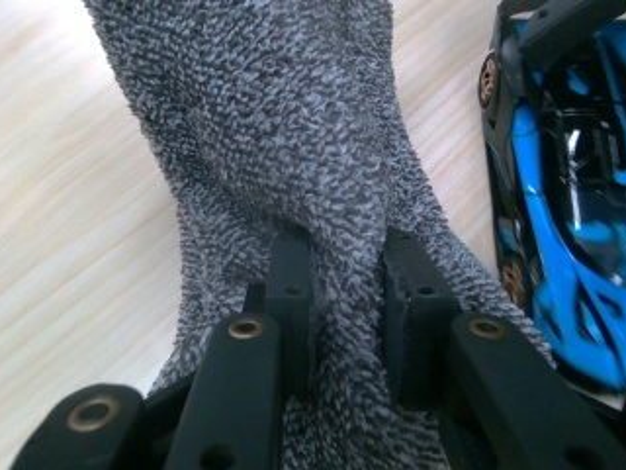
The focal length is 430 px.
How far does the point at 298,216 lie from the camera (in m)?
0.09

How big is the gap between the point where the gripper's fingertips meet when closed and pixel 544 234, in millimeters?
75

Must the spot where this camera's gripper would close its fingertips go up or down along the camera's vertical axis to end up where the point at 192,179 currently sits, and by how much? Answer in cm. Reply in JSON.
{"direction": "up", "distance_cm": 2.1}

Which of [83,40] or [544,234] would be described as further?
[83,40]

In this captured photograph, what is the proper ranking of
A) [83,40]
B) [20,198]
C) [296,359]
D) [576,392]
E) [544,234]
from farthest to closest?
1. [83,40]
2. [20,198]
3. [544,234]
4. [296,359]
5. [576,392]

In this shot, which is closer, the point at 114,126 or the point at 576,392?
the point at 576,392

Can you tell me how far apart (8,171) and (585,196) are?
0.22 metres

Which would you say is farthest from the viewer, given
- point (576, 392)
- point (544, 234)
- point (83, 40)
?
point (83, 40)

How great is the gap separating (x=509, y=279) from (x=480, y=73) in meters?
0.10

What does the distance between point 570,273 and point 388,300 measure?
85 millimetres

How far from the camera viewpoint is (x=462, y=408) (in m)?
0.07

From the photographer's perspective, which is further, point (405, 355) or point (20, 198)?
point (20, 198)

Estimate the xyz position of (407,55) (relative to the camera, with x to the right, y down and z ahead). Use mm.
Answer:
(44, -84, 200)

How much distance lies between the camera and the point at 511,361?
0.202 feet

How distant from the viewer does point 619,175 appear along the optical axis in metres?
0.14

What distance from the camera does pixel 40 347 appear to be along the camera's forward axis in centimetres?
15.0

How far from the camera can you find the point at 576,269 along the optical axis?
0.444 feet

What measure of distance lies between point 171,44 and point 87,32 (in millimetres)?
162

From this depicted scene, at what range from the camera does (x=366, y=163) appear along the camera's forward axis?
0.09 meters

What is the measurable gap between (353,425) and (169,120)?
7.5cm

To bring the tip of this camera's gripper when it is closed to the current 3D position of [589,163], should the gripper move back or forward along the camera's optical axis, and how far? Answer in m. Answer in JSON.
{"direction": "forward", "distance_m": 0.032}

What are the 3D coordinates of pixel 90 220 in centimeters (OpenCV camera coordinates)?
(-9.0, -0.6, 16.9)

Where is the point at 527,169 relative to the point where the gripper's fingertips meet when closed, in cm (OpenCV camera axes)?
(6.8, -3.0, 3.5)

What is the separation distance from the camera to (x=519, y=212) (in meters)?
0.15

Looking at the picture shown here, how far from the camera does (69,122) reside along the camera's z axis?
187 millimetres

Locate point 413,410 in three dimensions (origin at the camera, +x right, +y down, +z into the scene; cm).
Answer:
(1.8, 3.2, 7.8)

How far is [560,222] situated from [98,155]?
180 mm
